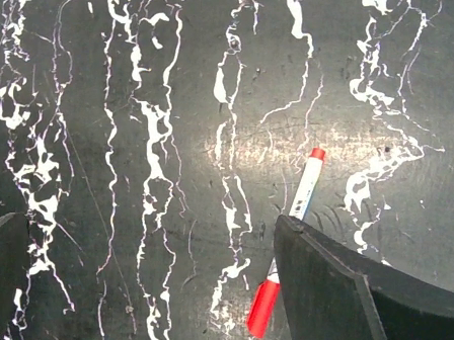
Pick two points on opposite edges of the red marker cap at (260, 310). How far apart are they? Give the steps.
Real span: about 4.1 cm
Edge pixels: (252, 335), (271, 281)
Span in the image = sqrt((271 - 252)^2 + (335 - 281)^2) = 57 px
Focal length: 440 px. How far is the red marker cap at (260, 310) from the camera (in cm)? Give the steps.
Depth = focal length * real span / span in the image = 440 * 4.1 / 57 = 31.6 cm
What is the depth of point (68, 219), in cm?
36.6
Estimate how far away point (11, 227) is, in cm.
13.9
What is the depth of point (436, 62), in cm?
30.0
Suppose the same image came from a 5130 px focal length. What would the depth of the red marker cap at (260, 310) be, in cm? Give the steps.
Depth = focal length * real span / span in the image = 5130 * 4.1 / 57 = 369.0 cm
